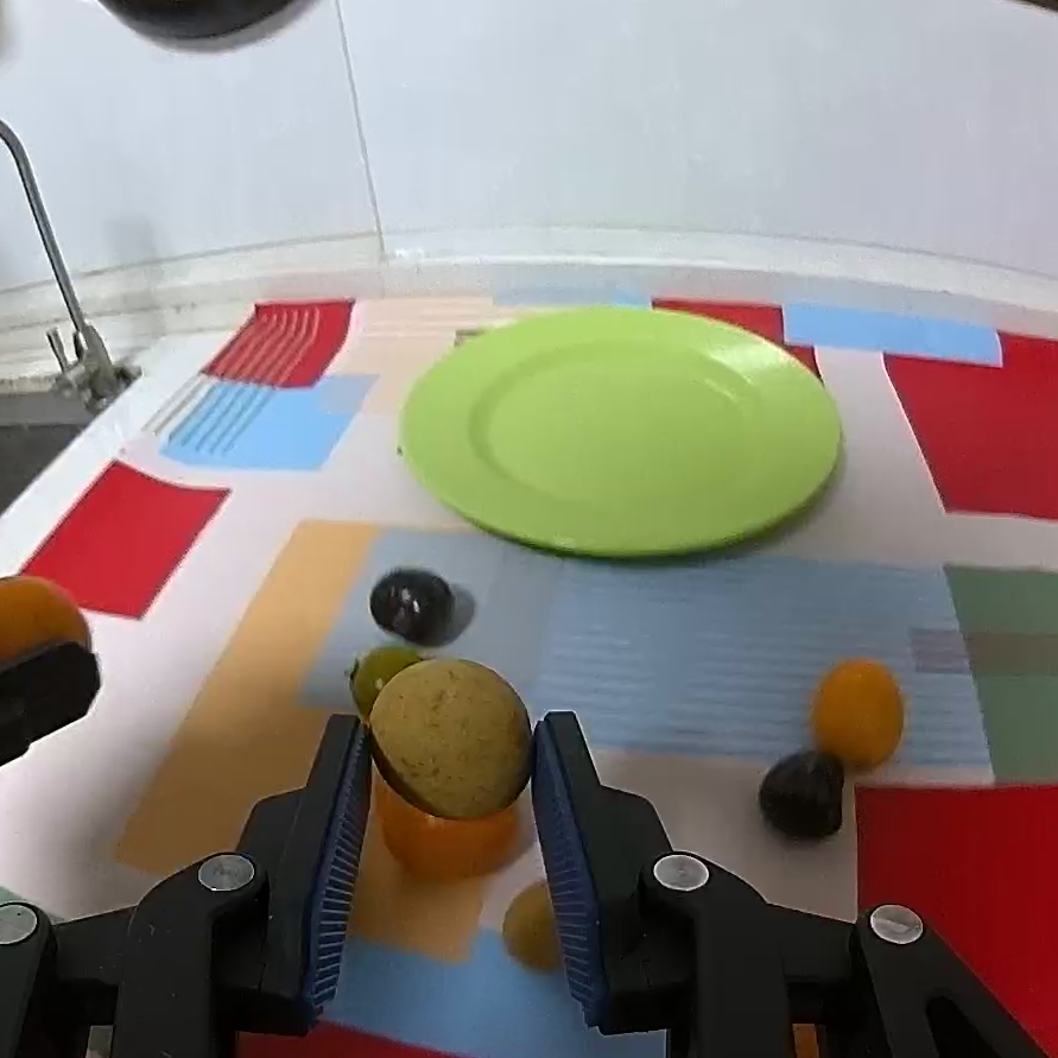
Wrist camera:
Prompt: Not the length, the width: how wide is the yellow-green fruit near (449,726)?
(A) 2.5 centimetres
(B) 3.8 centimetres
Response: (A)

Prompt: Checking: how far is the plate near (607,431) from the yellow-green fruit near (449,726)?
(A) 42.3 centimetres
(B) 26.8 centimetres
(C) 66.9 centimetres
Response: (B)

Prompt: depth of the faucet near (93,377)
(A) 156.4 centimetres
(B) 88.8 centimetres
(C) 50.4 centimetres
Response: (C)

